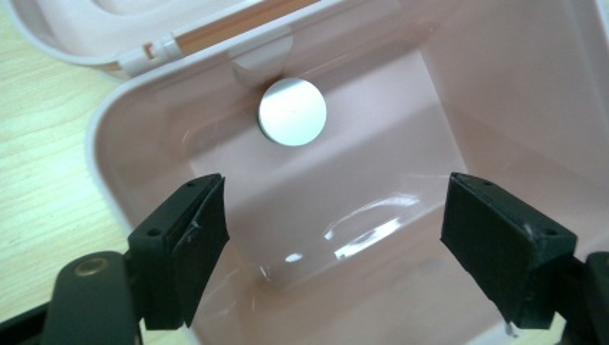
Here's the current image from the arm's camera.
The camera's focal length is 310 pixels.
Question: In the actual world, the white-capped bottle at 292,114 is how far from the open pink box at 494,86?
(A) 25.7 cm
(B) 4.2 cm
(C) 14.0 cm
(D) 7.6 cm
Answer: C

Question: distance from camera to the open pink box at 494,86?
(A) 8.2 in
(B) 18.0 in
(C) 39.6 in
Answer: A

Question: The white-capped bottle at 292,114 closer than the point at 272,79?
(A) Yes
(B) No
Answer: A

